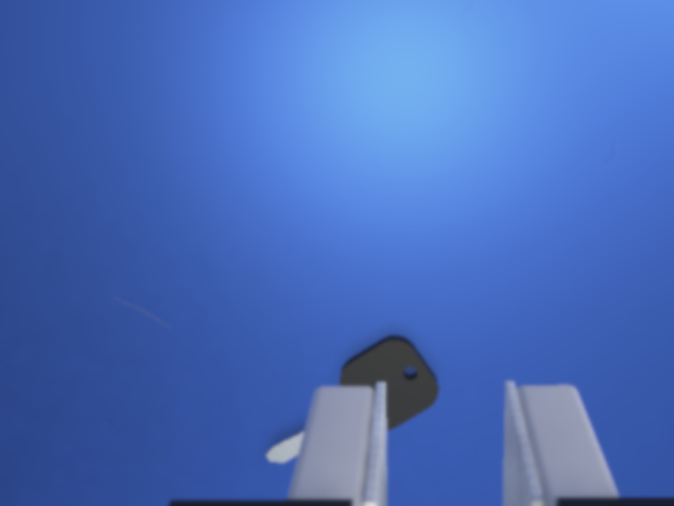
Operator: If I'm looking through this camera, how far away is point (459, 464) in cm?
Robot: around 23.4 cm
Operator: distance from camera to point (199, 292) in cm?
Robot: around 22.4 cm
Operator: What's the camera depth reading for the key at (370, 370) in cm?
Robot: around 22.3 cm
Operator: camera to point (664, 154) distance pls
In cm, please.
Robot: around 19.9 cm
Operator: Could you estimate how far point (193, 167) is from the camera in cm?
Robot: around 21.2 cm
